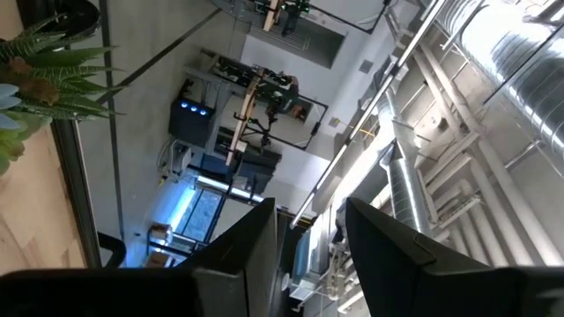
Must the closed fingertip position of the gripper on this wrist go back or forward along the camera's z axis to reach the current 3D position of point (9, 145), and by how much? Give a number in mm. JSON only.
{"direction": "forward", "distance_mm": 122}

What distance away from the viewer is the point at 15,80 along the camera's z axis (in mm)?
204

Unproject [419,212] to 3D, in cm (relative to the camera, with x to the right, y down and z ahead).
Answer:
(123.4, 47.0, 260.9)

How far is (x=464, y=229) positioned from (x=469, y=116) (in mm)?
1135

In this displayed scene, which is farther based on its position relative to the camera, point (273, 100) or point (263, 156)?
point (263, 156)

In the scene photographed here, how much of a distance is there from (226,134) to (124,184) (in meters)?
1.556

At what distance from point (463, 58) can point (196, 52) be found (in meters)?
3.300

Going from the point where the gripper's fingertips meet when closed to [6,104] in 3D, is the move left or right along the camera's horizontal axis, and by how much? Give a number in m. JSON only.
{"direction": "left", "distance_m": 0.209}

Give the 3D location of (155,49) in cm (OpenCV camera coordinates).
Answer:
(-114.3, -99.1, 251.0)

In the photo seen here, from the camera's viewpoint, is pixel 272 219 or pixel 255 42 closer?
pixel 272 219

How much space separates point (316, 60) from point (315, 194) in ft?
7.469

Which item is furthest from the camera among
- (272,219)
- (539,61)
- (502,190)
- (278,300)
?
(278,300)

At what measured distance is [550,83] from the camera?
6.049 feet

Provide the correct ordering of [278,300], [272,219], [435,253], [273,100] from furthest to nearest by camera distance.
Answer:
[278,300], [273,100], [272,219], [435,253]

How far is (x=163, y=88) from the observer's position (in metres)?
3.032

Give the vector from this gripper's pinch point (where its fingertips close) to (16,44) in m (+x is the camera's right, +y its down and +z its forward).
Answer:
(-0.223, -0.112, 0.115)

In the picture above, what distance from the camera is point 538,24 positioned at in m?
2.067

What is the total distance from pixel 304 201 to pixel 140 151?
3177 mm

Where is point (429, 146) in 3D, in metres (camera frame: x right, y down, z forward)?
(1.812, -0.187, 3.551)

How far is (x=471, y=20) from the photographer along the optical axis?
2760 mm

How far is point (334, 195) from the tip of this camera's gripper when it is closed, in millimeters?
4929

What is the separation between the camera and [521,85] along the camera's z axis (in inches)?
79.72

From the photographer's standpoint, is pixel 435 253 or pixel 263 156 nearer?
pixel 435 253

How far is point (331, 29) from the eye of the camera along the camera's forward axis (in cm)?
435.3

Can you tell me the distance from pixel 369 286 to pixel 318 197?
5.156 m

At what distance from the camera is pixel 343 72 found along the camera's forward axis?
4.614 m

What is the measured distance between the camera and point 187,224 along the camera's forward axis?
203.29 inches
